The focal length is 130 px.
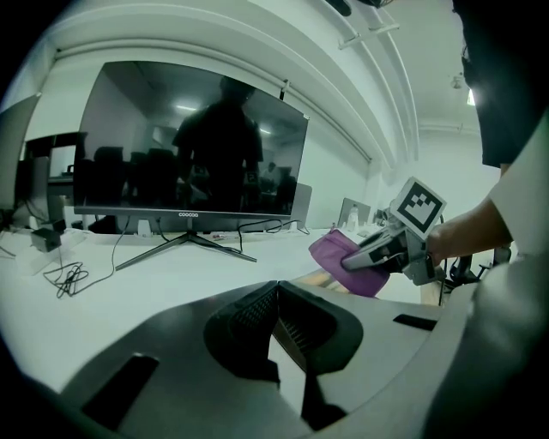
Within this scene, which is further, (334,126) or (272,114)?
(334,126)

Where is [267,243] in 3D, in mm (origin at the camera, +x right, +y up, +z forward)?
(-31, -91, 469)

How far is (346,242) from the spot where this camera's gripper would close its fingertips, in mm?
179

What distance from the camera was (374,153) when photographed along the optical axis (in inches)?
59.18

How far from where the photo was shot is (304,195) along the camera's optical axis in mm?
644

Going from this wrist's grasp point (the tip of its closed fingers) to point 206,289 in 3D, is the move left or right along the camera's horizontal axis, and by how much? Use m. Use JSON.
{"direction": "left", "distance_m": 0.135}

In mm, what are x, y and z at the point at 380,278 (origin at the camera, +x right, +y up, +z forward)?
(189, -108, 184)

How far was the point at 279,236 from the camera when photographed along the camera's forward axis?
565 millimetres

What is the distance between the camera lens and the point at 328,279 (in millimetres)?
291

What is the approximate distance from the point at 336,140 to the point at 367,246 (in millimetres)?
1357

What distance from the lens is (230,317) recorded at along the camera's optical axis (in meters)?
0.05

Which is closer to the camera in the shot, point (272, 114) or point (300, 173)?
point (272, 114)

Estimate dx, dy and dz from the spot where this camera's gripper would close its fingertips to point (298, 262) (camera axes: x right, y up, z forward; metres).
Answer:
(0.057, -0.076, 0.252)

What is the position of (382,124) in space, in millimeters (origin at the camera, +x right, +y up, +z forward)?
(1243, 1097, 1055)

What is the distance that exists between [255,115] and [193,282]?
406 mm

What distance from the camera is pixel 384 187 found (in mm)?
1863

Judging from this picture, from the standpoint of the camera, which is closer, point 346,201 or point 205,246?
point 205,246

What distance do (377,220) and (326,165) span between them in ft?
4.21

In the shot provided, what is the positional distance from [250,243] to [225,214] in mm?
161

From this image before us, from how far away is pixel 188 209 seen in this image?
26.5 centimetres

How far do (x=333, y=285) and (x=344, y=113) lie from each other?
1392mm

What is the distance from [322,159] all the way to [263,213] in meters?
0.98

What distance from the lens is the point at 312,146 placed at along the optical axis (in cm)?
97.8

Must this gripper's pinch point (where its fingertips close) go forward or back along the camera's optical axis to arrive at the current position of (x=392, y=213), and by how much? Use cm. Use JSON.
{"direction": "forward", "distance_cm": 3.7}

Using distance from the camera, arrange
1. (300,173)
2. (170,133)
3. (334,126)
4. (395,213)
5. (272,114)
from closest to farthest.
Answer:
(395,213), (170,133), (272,114), (300,173), (334,126)

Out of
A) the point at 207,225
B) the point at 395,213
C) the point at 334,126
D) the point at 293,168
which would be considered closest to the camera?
the point at 395,213

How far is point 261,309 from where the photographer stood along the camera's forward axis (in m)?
0.08
